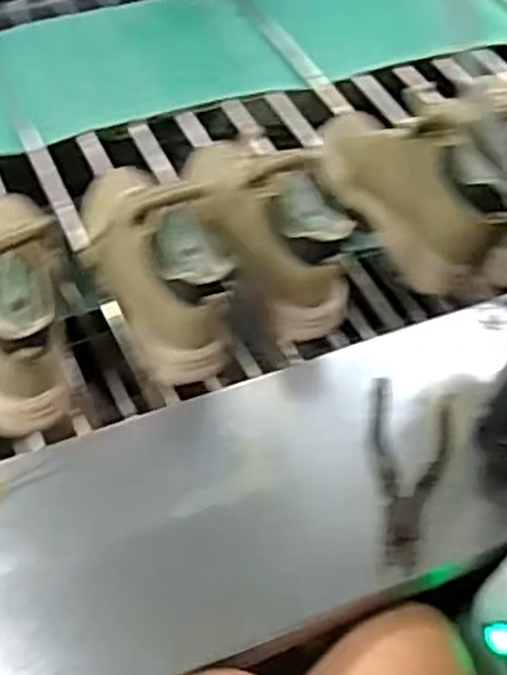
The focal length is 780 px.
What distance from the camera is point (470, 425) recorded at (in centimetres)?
76.9

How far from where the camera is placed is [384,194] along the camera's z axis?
0.94 metres

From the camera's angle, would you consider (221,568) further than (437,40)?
No

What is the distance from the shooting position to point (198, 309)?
2.418 ft

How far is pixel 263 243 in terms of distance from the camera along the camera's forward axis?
32.38 inches

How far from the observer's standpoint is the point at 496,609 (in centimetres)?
72.3

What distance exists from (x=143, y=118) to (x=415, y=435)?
630 millimetres

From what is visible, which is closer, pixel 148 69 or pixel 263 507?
pixel 263 507

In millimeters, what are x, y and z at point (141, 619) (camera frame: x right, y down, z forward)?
(-90, 228, 606)

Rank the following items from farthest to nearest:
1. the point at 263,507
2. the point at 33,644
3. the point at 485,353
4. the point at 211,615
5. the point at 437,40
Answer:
the point at 437,40, the point at 485,353, the point at 263,507, the point at 211,615, the point at 33,644

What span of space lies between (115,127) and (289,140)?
0.25m

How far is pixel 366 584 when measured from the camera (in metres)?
0.67

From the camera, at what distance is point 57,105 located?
1.13 meters

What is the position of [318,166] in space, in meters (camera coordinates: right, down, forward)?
(0.077, -0.210, 1.013)

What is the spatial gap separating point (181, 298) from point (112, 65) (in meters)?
0.60

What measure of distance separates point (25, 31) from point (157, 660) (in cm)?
101.6

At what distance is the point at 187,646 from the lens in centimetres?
60.3

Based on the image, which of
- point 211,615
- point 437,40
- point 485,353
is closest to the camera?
point 211,615

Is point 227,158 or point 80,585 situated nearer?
point 80,585

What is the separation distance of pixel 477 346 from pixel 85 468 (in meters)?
0.42

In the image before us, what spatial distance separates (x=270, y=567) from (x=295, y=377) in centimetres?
22.0

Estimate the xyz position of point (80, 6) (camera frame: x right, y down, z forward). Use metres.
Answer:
(-0.291, -0.545, 1.327)

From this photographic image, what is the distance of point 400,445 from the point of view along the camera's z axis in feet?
2.45
